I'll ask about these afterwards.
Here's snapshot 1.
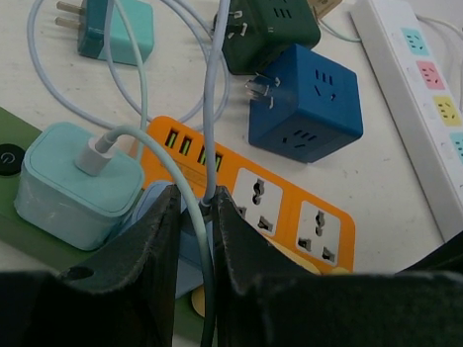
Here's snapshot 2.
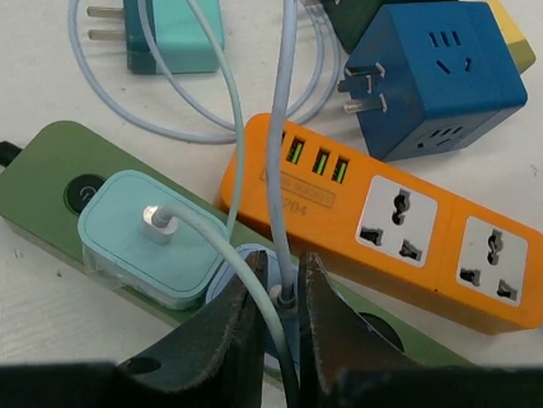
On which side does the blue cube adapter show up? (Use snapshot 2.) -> Right.
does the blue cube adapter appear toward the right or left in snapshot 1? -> Right.
